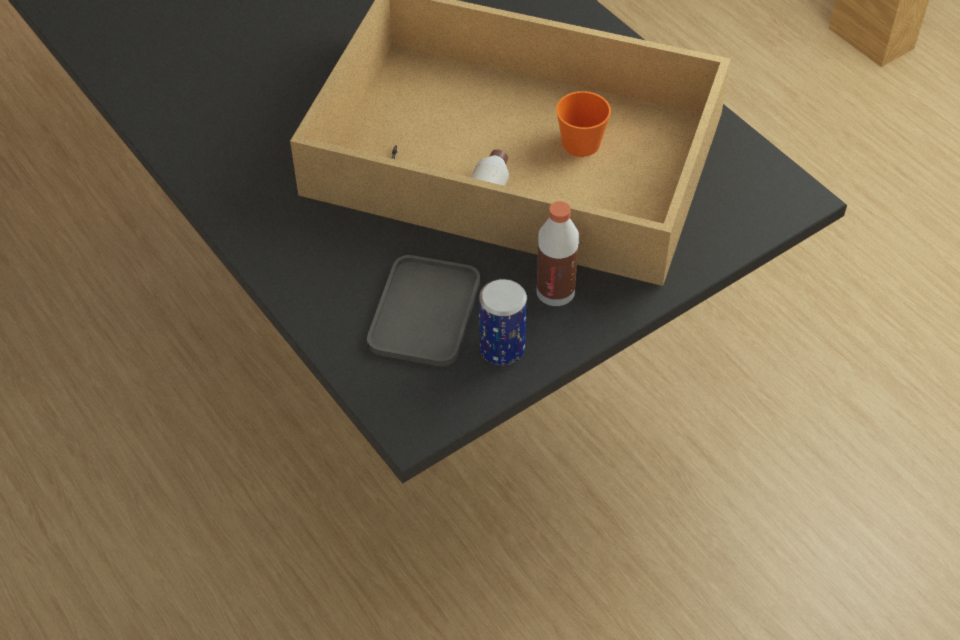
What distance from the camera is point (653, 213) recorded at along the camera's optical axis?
2.258m

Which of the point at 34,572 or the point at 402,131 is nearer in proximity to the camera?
the point at 402,131

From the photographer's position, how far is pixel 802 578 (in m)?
2.535

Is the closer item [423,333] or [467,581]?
[423,333]

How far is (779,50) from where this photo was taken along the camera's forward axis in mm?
3422

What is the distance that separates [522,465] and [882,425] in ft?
2.285

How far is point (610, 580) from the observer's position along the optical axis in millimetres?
2535

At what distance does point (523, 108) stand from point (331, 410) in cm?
73.6

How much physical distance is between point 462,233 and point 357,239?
0.164 metres

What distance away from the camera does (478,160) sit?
233.4cm

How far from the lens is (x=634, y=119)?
94.20 inches

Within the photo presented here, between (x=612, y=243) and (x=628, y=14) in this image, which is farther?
(x=628, y=14)

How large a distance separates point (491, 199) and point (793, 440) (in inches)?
35.86

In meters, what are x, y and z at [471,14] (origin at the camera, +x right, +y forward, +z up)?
(-0.014, 2.403, 0.513)

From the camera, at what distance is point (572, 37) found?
93.25 inches

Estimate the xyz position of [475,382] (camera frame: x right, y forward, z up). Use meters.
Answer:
(-0.006, 2.056, -0.090)

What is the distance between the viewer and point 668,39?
3.450m
